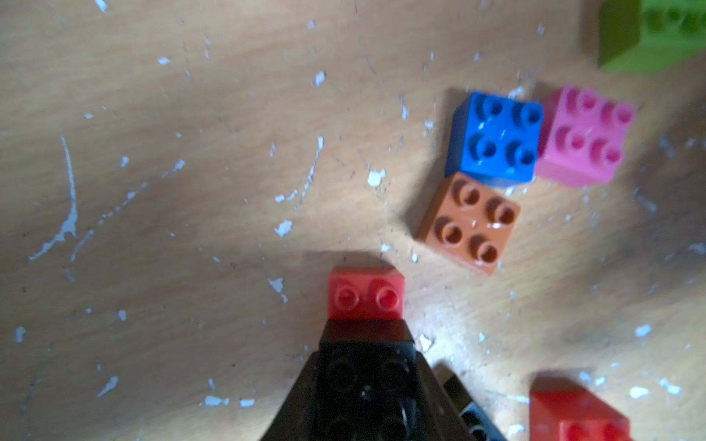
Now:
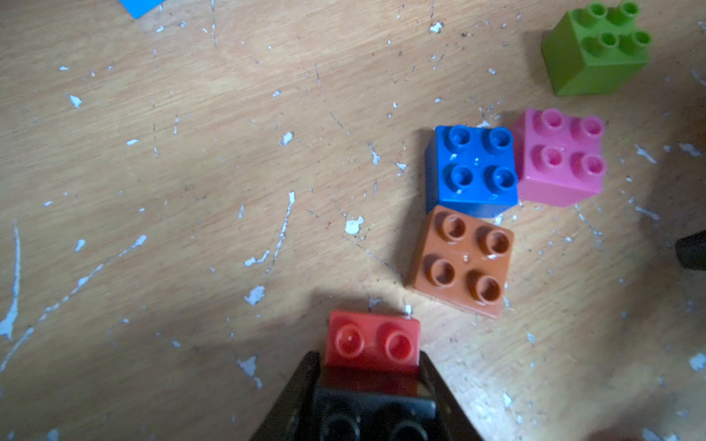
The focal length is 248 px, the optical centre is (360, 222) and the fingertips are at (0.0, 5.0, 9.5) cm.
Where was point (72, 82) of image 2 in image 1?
out of view
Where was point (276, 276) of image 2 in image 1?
[302, 215]
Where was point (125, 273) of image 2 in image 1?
[168, 193]
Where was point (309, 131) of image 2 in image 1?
[342, 74]
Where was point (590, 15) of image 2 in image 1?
out of view
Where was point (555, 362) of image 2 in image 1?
[527, 316]
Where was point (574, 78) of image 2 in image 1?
[623, 54]
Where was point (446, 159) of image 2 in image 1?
[475, 128]
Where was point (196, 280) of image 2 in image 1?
[231, 208]
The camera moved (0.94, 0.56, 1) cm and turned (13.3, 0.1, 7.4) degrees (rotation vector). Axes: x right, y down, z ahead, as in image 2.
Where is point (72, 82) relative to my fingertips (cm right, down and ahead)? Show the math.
Match in image 1: out of view, so can't triangulate
Depth by eye ≈ 12.2 cm
Right of the camera ≈ -14.2 cm
Down from the camera ≈ -6.5 cm
Offset = (right, down, depth) - fingertips = (-14.2, -6.5, 12.2) - (0.0, 5.0, 9.5) = (-14.2, -11.5, 2.7) cm
Is that point where the fingertips would close? no
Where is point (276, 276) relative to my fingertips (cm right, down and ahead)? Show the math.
Match in image 1: (302, 215)
Lens distortion: small
Without the rotation = (302, 215) rotated by (-13.3, -0.1, -7.4) degrees = (303, 281)
Shift in x = 303 - 276 = 27 px
Pixels from centre = 303 - 360 = -57 px
Depth = (focal length * move right - pixels from centre * move ahead) / shift = (248 * 0.94 - (-57) * 1) / 27 = (233.12 - (-57)) / 27 = 290.12 / 27 = 10.7 cm
Right of the camera ≈ -3.7 cm
Down from the camera ≈ 2.2 cm
Offset = (right, down, depth) - fingertips = (-3.7, 2.2, 10.7) - (0.0, 5.0, 9.5) = (-3.7, -2.8, 1.2) cm
Is that point where the fingertips would close? no
